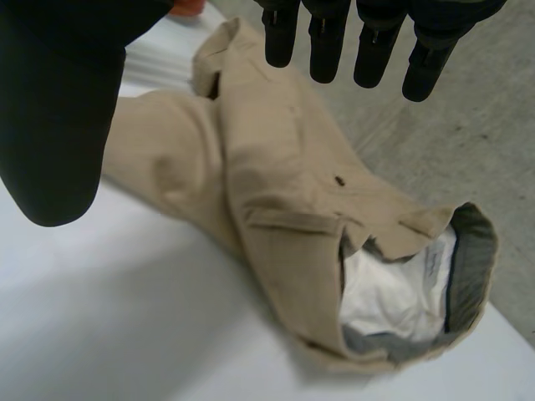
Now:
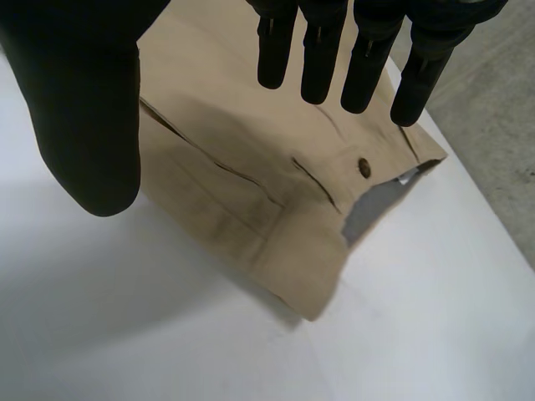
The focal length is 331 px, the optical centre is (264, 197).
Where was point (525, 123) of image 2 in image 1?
[453, 162]
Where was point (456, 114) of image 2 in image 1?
[387, 161]
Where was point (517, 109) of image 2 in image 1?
[443, 150]
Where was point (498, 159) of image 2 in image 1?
[437, 201]
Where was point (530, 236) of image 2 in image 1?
hidden
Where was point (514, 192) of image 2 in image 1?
hidden
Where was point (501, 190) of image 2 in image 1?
hidden
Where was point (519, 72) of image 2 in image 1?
[435, 115]
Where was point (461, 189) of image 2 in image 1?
hidden
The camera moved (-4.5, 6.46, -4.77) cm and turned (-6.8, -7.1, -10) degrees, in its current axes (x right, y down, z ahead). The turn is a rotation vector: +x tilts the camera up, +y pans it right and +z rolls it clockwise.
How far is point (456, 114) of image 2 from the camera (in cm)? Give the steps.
Match in image 1: (387, 161)
Lens distortion: small
Without the rotation = (387, 161) rotated by (6.8, 7.1, 10) degrees = (447, 145)
Disparity in y = 145 - 114 = 31 px
Pixels from centre = 145 - 197 = -52 px
Depth = (focal length × move down - pixels from centre × move ahead) / disparity = (331 × 6.46 - (-52) × (-4.77)) / 31 = (2138.26 - 248.04) / 31 = 1890.22 / 31 = 61.0 cm
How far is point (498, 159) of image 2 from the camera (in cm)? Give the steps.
Match in image 1: (437, 201)
Lens distortion: small
Without the rotation = (437, 201) rotated by (6.8, 7.1, 10) degrees = (493, 197)
Disparity in y = 197 - 159 = 38 px
Pixels from centre = 197 - 197 = 0 px
Depth = (focal length × move down - pixels from centre × move ahead) / disparity = (331 × 6.46 - 0 × (-4.77)) / 38 = (2138.26 - 0) / 38 = 2138.26 / 38 = 56.3 cm
